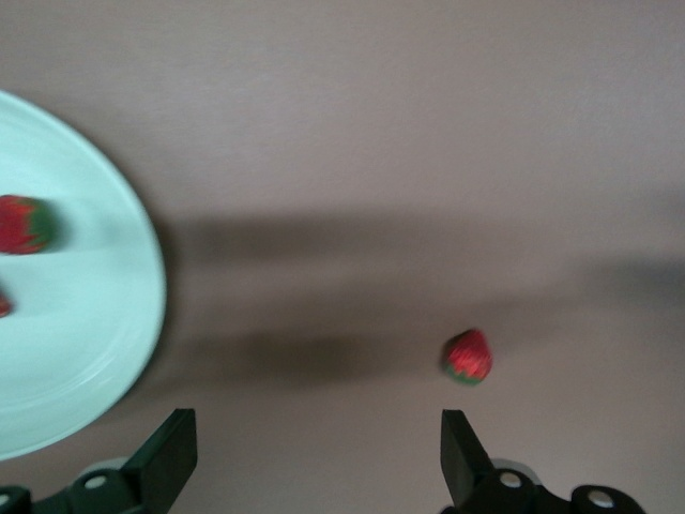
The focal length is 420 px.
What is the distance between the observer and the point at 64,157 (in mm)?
210

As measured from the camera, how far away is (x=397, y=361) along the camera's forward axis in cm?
29.9

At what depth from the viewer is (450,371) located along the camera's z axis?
30.2 centimetres

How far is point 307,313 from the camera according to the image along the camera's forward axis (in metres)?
0.275

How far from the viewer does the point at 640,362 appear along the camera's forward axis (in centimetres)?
35.5

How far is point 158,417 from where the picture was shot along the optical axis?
0.872 feet

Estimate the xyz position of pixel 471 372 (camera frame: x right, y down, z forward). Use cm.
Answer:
(8.7, 7.6, 28.7)

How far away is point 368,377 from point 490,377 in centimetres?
10.0

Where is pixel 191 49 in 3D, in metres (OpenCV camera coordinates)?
(-0.085, -0.117, 0.227)

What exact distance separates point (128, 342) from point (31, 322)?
0.177 feet

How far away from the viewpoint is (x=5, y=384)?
0.232 m

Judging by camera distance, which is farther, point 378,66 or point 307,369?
point 307,369

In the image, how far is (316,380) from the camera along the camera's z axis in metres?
0.287

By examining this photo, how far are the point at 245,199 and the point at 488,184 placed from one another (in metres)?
0.164

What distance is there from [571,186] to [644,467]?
0.930 ft

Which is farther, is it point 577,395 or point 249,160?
point 577,395

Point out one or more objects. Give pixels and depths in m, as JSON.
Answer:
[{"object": "plate", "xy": [76, 322], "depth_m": 0.235}]

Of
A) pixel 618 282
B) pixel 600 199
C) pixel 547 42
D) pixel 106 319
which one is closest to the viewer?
pixel 106 319
